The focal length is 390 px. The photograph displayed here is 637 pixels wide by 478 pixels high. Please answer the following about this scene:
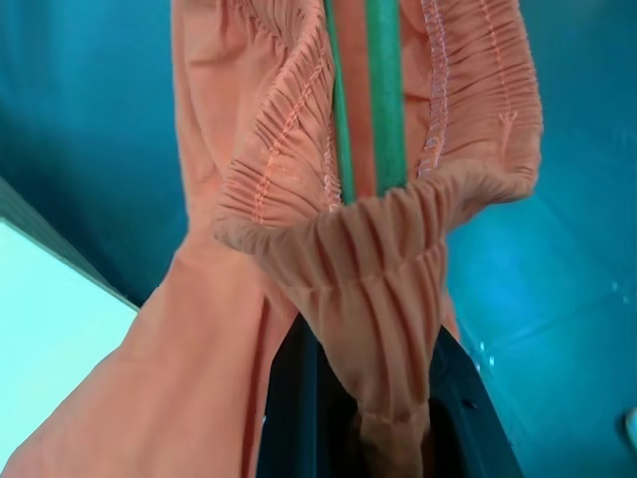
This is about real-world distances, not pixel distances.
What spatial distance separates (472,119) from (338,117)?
0.035 meters

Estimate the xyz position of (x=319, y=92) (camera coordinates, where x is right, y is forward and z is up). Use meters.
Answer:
(0.002, 0.085, 0.032)

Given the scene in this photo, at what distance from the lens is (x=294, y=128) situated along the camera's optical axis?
82 millimetres

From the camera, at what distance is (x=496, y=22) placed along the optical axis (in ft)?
0.325

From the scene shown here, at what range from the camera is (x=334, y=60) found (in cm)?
9.0

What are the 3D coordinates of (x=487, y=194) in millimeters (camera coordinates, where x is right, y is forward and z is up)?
(32, 70, 8)

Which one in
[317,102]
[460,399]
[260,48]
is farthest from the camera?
[260,48]

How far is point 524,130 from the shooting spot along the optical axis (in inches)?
3.51

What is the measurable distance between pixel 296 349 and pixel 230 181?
0.114 feet

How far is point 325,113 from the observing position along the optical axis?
0.087 meters

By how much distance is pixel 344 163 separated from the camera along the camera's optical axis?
89 mm

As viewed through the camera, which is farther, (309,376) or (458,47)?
(458,47)

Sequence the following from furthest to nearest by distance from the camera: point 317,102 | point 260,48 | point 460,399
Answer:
point 260,48, point 317,102, point 460,399

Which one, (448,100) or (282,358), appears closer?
(282,358)

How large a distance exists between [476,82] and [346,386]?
84 millimetres

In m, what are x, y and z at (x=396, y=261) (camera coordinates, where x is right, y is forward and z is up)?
(0.013, 0.060, -0.004)

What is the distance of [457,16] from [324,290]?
87 millimetres

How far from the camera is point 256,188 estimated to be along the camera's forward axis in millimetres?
77

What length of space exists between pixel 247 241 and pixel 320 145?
0.103 ft

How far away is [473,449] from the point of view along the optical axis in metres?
0.055

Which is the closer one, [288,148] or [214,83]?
[288,148]

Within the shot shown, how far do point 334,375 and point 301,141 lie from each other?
1.88 inches

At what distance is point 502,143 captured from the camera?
91 mm
